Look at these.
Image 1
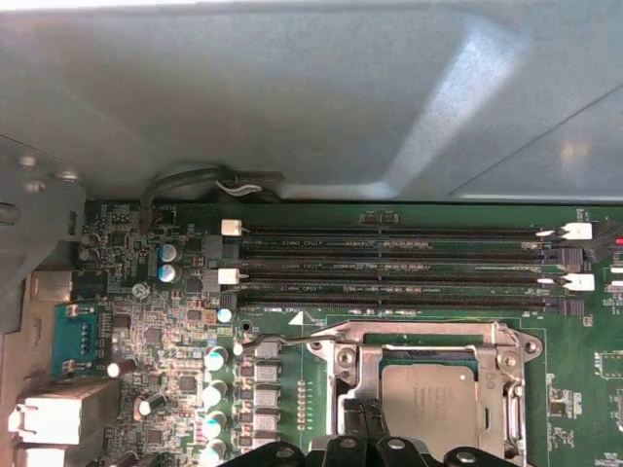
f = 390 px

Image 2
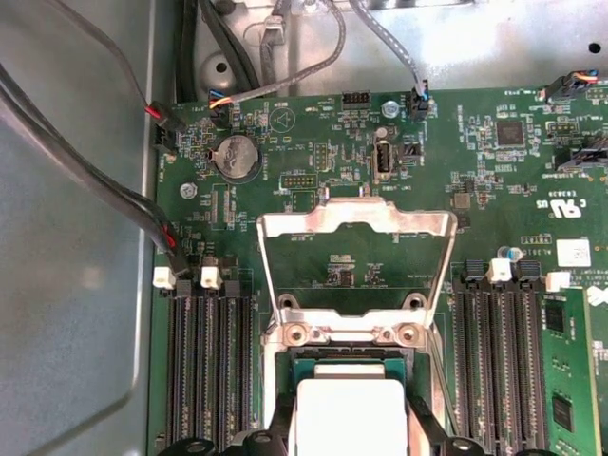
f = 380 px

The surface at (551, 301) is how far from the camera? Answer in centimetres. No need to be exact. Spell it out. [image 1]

Sixteen centimetres.

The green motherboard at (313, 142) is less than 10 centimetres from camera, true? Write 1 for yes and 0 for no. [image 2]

0

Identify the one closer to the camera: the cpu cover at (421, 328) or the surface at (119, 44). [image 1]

The surface at (119, 44).

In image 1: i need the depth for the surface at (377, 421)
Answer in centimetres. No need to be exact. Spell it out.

Fourteen centimetres.

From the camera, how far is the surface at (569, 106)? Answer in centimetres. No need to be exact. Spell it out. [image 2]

Seventeen centimetres.

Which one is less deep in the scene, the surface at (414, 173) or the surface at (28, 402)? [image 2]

The surface at (28, 402).

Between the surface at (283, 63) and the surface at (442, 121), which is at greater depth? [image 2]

The surface at (283, 63).

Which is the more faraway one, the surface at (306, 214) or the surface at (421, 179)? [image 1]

The surface at (306, 214).

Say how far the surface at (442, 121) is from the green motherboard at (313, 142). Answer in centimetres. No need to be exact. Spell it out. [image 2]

Six centimetres.

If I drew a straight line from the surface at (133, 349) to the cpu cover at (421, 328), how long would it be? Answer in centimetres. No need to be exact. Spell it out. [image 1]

Thirteen centimetres.

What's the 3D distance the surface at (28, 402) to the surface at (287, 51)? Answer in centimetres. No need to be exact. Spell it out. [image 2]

Eighteen centimetres.

